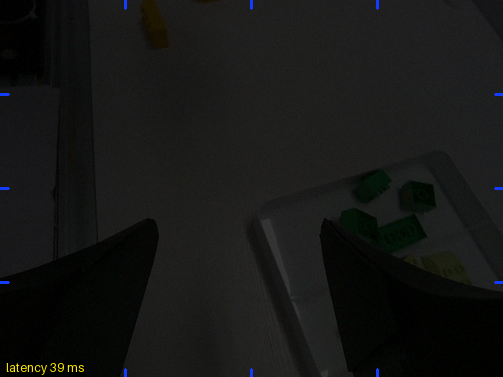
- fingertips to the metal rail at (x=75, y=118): 34.6 cm
